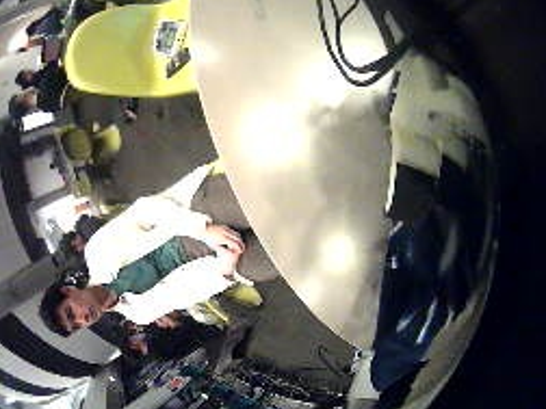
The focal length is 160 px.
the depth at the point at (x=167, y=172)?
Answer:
136.8 centimeters
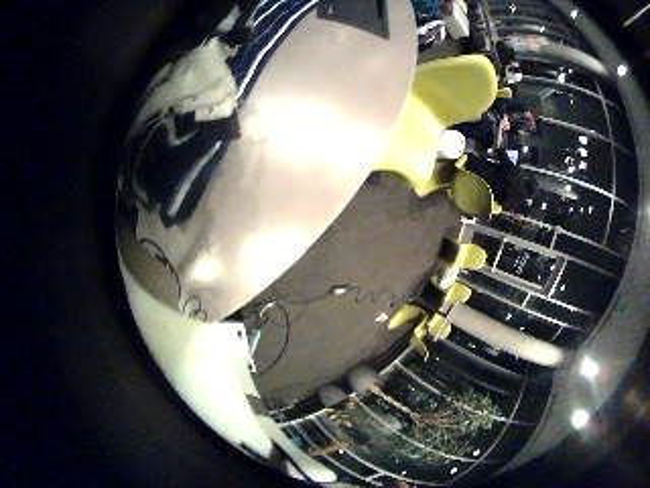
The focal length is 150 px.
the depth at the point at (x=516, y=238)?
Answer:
257.3 centimeters
